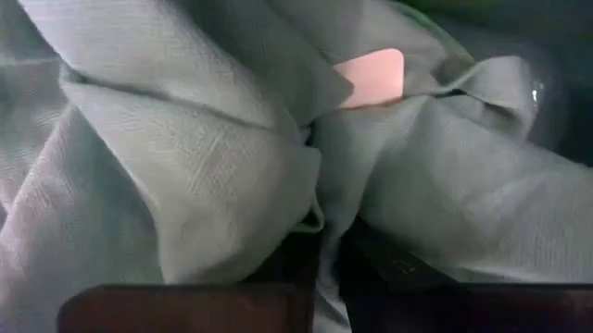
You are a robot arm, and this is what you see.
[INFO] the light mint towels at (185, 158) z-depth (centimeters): 8
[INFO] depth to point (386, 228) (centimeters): 10
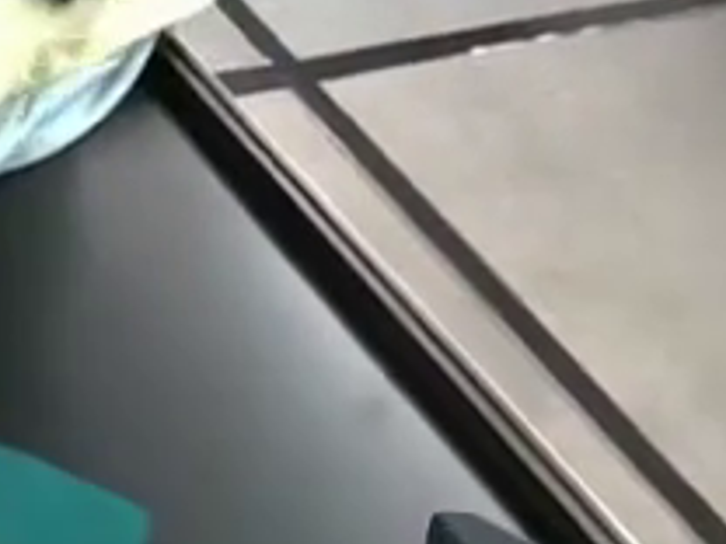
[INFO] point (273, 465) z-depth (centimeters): 55
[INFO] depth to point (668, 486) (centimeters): 195
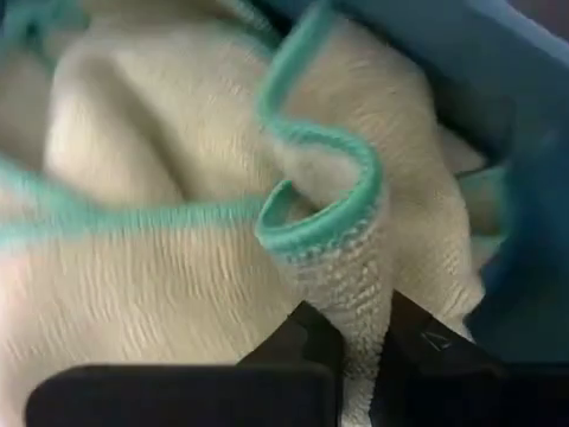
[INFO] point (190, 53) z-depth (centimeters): 14
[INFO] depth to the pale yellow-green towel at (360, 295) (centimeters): 8
